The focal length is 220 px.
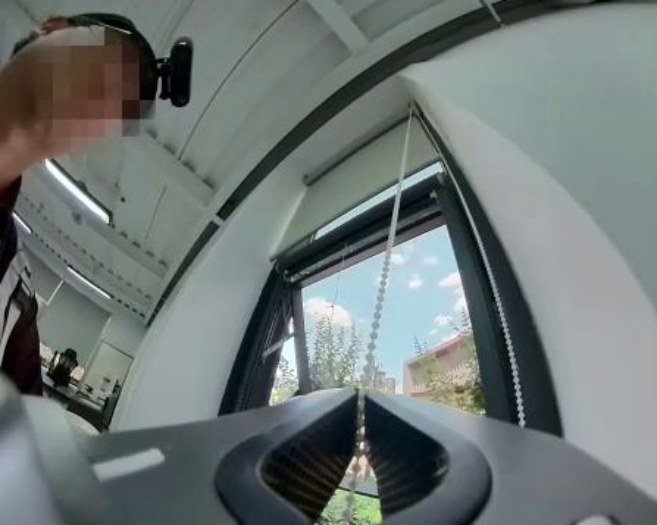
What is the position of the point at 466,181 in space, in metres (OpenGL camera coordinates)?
(0.281, 0.177, -0.399)

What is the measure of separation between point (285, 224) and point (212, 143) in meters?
1.12

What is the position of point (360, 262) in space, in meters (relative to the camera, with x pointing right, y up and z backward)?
(0.109, 0.001, -0.746)

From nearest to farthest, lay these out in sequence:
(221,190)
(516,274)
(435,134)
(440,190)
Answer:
(516,274) → (440,190) → (435,134) → (221,190)

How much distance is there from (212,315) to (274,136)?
3.615ft

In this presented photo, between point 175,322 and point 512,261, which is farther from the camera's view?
point 175,322

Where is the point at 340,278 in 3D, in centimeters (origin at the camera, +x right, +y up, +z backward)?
(4.1, -5.8, -79.5)

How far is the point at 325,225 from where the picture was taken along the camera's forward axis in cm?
78.7

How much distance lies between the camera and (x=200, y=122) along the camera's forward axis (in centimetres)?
144.3

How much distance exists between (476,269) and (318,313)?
60.3 cm

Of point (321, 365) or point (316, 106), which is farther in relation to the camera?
point (316, 106)

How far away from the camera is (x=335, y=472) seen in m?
0.07

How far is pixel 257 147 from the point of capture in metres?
1.34

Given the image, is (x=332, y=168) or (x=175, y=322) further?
(x=332, y=168)

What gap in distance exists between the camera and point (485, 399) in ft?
0.65

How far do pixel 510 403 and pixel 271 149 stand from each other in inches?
61.43

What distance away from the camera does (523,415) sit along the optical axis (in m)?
0.14

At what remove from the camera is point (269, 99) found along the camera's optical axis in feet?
4.18

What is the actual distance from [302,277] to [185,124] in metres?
1.60

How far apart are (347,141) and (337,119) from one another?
0.412 feet

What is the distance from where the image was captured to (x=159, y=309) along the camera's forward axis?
369.4cm

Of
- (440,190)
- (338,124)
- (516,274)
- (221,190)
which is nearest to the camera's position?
(516,274)

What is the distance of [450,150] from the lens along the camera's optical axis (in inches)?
20.13
